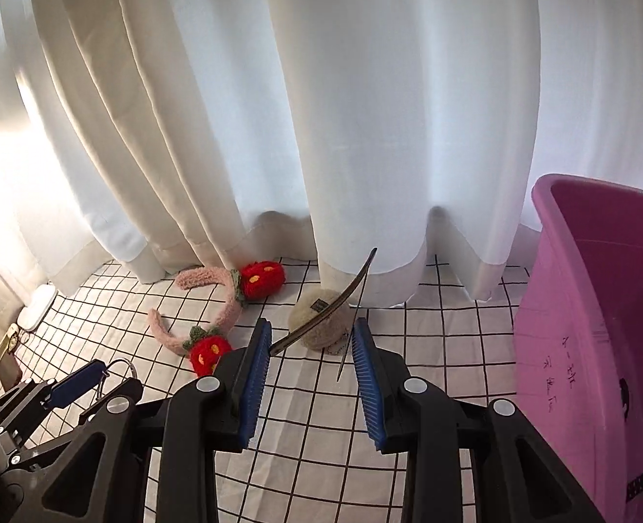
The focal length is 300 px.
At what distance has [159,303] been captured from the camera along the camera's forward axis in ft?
1.471

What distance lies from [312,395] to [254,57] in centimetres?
37.0

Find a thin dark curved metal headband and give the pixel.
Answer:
[340, 300]

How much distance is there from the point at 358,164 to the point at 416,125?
0.218ft

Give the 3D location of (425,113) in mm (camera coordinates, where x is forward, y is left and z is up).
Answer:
(244, -98, 137)

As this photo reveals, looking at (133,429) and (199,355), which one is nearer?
(133,429)

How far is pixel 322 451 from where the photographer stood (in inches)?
10.25

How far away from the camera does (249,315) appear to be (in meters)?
0.404

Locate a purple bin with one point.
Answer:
(611, 317)

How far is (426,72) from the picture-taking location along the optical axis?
0.234m

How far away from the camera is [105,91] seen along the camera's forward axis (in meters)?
0.244

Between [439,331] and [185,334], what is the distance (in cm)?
34.4

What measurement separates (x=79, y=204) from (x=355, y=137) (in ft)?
1.407

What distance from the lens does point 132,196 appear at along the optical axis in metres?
0.366

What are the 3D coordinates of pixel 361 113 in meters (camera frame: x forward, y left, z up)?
(0.207, -0.031, 0.112)

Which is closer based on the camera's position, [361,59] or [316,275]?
[361,59]

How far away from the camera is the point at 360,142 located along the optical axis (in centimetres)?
22.4

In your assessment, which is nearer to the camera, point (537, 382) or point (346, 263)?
point (537, 382)

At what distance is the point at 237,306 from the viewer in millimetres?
392
